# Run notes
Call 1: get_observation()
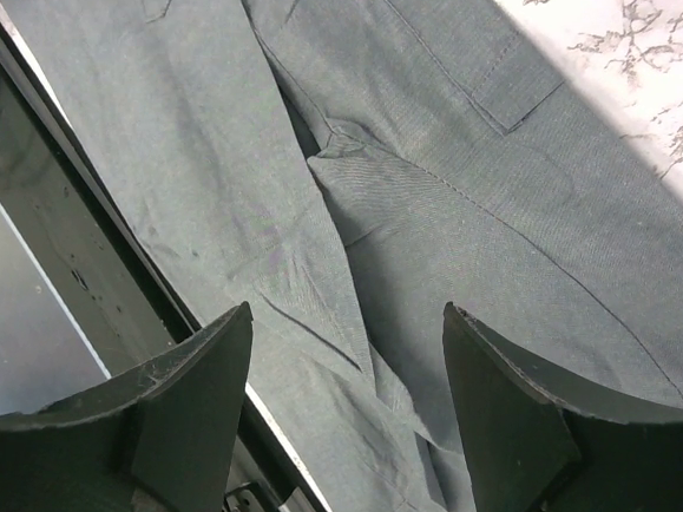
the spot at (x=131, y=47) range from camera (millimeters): 297
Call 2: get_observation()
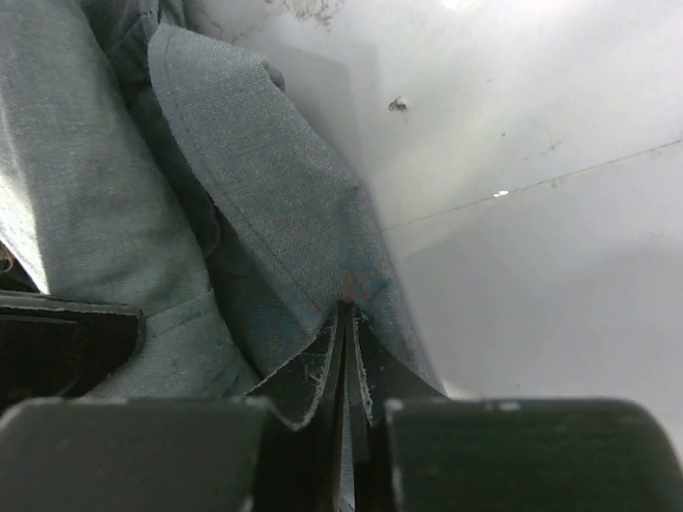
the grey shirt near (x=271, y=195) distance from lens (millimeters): 129
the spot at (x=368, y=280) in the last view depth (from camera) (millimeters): 130
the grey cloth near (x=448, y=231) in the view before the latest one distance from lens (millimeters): 224
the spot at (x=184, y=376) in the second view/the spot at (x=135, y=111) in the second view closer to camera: spot at (x=184, y=376) in the second view
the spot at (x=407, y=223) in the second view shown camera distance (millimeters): 119
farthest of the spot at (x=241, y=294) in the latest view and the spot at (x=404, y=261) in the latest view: spot at (x=241, y=294) in the latest view
